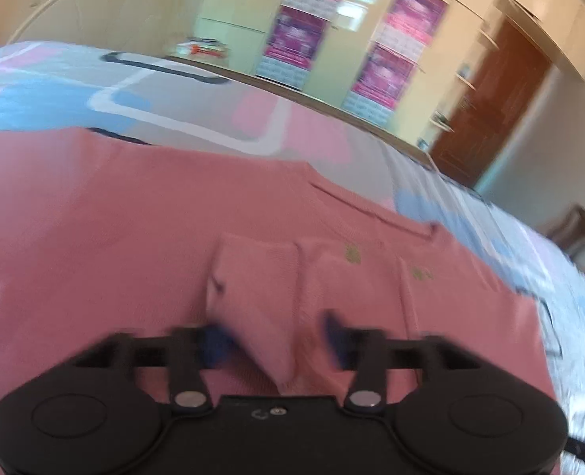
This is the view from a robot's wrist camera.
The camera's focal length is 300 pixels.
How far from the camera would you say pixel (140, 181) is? 21.1 centimetres
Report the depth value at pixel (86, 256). 15.0 centimetres
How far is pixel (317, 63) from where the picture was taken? 207.1 centimetres
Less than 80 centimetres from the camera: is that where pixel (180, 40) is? nope
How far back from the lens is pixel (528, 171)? 239.7 centimetres
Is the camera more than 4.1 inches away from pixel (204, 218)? yep
